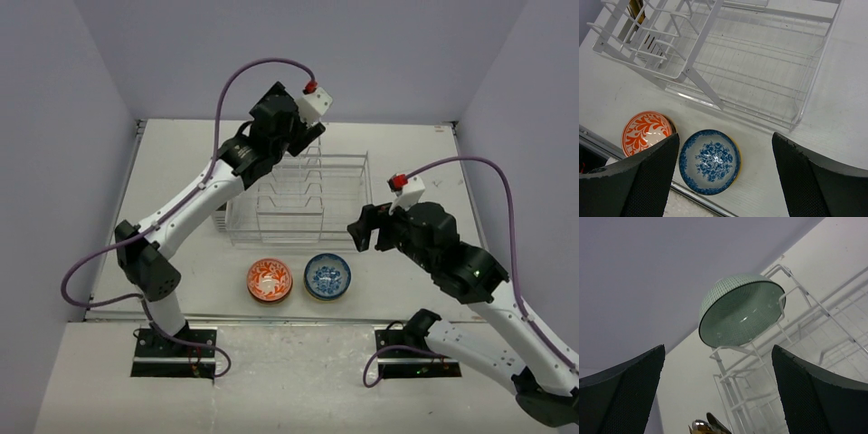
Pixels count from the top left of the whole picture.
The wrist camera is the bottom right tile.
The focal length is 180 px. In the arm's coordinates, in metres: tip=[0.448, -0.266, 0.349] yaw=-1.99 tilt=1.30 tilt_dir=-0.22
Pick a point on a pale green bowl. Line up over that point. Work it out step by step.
Pale green bowl: pixel (741, 310)
Going straight down, the gripper lands at: (803, 383)
Offset right in the image ≈ -0.014 m
Offset up in the image ≈ 0.078 m
Image right, in the arm's axes = (cos(yaw), sin(yaw)) = (cos(-1.99), sin(-1.99)) = (-0.407, -0.913)
Image up, in the arm's axes = (-sin(yaw), cos(yaw)) = (0.913, -0.407)
Move = offset right × image right + offset up × image up = -0.014 × (-0.407, -0.913) + 0.078 × (0.913, -0.407) = (0.077, -0.019) m
Target = tip + move = (0.448, -0.266) + (0.077, -0.019) = (0.525, -0.285) m
Distance to move = √(0.077² + (-0.019)²) = 0.079 m
Lined up before moving (within 0.02 m)? 0.079 ≥ 0.02, so no
